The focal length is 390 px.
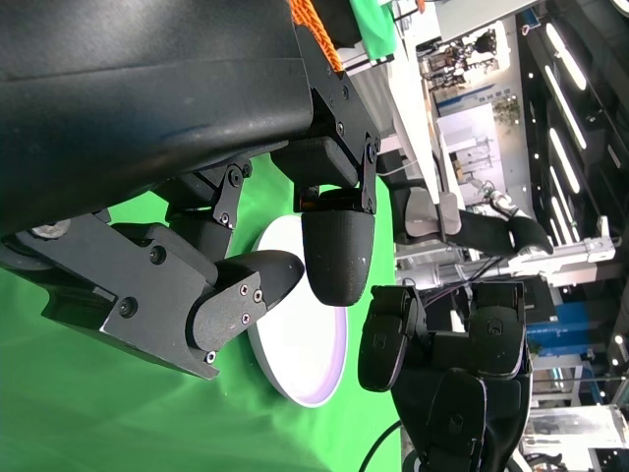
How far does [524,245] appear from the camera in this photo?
203.3cm

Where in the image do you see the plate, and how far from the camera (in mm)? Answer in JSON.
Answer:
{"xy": [305, 363], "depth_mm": 419}

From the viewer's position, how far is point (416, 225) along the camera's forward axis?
1982 millimetres

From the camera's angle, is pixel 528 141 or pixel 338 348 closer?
pixel 338 348

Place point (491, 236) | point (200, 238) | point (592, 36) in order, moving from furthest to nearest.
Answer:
point (592, 36), point (491, 236), point (200, 238)

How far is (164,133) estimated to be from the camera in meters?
0.065

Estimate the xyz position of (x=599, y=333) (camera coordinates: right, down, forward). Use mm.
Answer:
(3418, 1185, 4683)

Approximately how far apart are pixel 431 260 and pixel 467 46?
2921 mm

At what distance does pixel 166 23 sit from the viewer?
6.5 cm

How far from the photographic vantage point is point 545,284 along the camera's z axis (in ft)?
9.602

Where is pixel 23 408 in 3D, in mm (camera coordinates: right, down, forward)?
(-159, 92, 205)

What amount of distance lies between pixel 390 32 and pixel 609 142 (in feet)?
15.889

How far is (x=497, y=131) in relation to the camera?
4.865 m

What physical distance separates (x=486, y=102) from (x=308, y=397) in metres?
5.249

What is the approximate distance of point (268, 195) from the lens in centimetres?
42.8

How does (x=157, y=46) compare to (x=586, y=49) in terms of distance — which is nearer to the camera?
(x=157, y=46)

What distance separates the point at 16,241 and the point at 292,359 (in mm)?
360

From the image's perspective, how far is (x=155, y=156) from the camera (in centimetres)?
6.6
